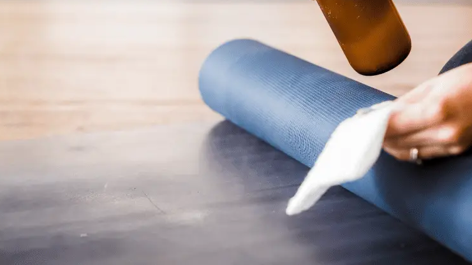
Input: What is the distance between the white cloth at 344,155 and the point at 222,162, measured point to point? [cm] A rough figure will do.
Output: 32 centimetres
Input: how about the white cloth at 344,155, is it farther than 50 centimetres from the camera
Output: yes
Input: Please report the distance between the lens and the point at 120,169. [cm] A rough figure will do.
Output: 130 centimetres
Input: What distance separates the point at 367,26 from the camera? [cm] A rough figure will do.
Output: 125 centimetres
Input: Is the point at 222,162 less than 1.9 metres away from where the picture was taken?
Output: yes
